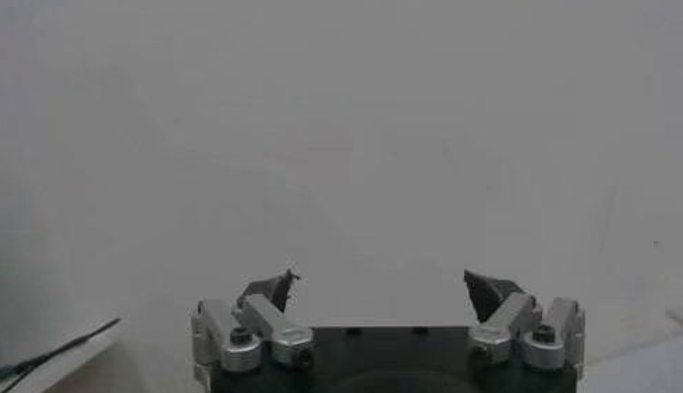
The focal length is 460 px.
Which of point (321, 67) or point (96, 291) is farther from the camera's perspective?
point (96, 291)

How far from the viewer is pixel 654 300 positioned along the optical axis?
624 millimetres

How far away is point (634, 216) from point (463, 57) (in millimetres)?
320

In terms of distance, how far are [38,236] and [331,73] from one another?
47.8cm

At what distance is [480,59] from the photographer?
0.594m

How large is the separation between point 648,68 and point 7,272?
3.082 ft

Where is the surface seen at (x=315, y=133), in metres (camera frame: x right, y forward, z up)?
(-0.035, 0.620, 0.086)

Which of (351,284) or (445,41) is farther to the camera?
(351,284)

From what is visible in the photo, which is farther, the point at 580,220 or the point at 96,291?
the point at 96,291

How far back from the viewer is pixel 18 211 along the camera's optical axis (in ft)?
2.178

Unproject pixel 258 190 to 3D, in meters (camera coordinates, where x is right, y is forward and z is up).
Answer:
(-0.114, 0.635, 0.009)

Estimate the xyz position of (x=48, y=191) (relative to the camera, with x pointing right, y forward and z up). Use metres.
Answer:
(-0.415, 0.656, 0.007)

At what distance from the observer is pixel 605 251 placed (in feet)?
2.038

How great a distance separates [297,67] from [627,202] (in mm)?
485

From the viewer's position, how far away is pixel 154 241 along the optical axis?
0.655m

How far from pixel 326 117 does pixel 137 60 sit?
270 mm

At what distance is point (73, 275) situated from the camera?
671 millimetres

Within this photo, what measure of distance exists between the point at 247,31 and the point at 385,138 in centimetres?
23.4

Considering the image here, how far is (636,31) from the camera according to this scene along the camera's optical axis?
1.896ft

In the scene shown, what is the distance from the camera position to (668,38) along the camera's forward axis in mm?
577

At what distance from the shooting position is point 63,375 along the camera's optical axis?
58.2 cm
